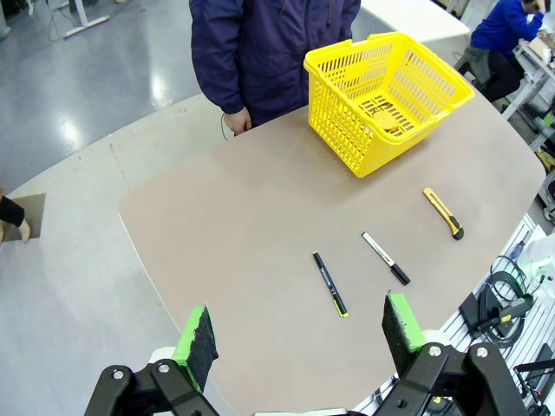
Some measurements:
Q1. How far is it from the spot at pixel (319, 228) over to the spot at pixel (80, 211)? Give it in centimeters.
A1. 144.1 cm

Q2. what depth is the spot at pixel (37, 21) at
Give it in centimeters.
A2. 233.0 cm

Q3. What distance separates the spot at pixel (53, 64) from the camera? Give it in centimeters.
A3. 199.7 cm

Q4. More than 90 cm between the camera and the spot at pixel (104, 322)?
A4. Yes

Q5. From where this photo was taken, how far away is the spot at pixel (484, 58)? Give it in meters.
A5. 1.972 m

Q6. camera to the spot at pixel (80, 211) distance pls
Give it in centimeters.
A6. 148.0 cm

